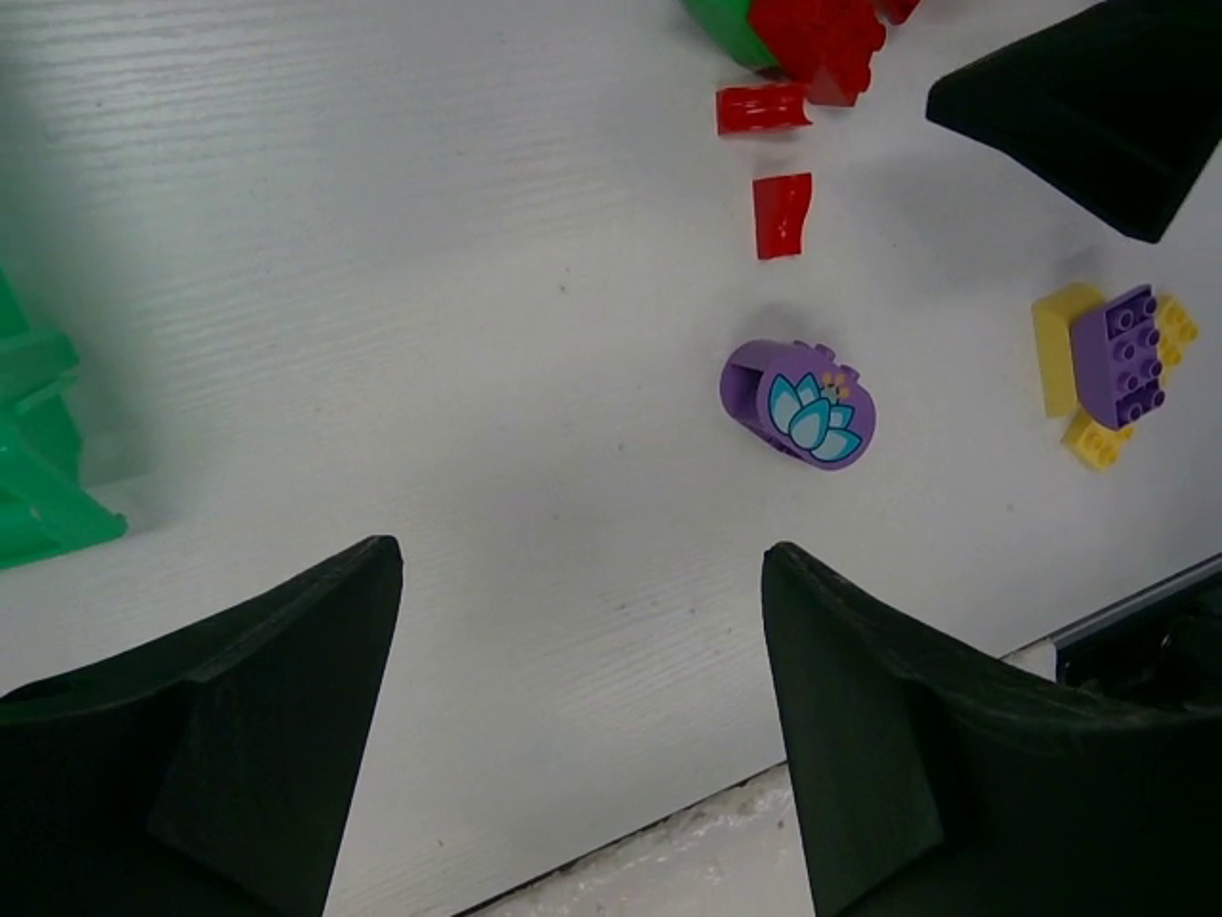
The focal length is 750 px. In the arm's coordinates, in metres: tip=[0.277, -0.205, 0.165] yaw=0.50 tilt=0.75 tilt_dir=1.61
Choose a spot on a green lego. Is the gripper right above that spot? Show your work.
Green lego: at (48, 516)
Spot straight below the gripper: (439, 435)
Gap right in the image ~ -0.114 m
Gap up in the image ~ -0.007 m
Image right, in the arm's axes = (cos(yaw), sin(yaw)) = (cos(0.50), sin(0.50)) = (0.878, 0.479)
Image up, in the arm's axes = (-sin(yaw), cos(yaw)) = (-0.479, 0.878)
Move = gap right * image right + gap up * image up = -0.114 * (0.878, 0.479) + (-0.007) * (-0.479, 0.878) = (-0.097, -0.061) m
New position = tip + move = (0.277, -0.205) + (-0.097, -0.061) = (0.180, -0.266) m
Distance to move = sqrt((-0.097)**2 + (-0.061)**2) = 0.115 m
Lined up (within 0.02 m)? 0.115 >= 0.02, so no
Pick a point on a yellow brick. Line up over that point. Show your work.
Yellow brick: at (1054, 314)
Spot straight below the gripper: (439, 435)
Gap right in the image ~ 0.296 m
Gap up in the image ~ 0.045 m
Image right, in the arm's axes = (cos(yaw), sin(yaw)) = (cos(0.50), sin(0.50)) = (0.878, 0.479)
Image up, in the arm's axes = (-sin(yaw), cos(yaw)) = (-0.479, 0.878)
Move = gap right * image right + gap up * image up = 0.296 * (0.878, 0.479) + 0.045 * (-0.479, 0.878) = (0.238, 0.181) m
New position = tip + move = (0.277, -0.205) + (0.238, 0.181) = (0.515, -0.024) m
Distance to move = sqrt(0.238**2 + 0.181**2) = 0.299 m
Already lined up (within 0.02 m)? 0.299 >= 0.02, so no
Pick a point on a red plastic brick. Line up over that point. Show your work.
Red plastic brick: at (783, 199)
Spot straight below the gripper: (439, 435)
Gap right in the image ~ 0.134 m
Gap up in the image ~ 0.090 m
Image right, in the arm's axes = (cos(yaw), sin(yaw)) = (cos(0.50), sin(0.50)) = (0.878, 0.479)
Image up, in the arm's axes = (-sin(yaw), cos(yaw)) = (-0.479, 0.878)
Move = gap right * image right + gap up * image up = 0.134 * (0.878, 0.479) + 0.090 * (-0.479, 0.878) = (0.075, 0.143) m
New position = tip + move = (0.277, -0.205) + (0.075, 0.143) = (0.352, -0.062) m
Distance to move = sqrt(0.075**2 + 0.143**2) = 0.161 m
Already lined up (within 0.02 m)? 0.161 >= 0.02, so no
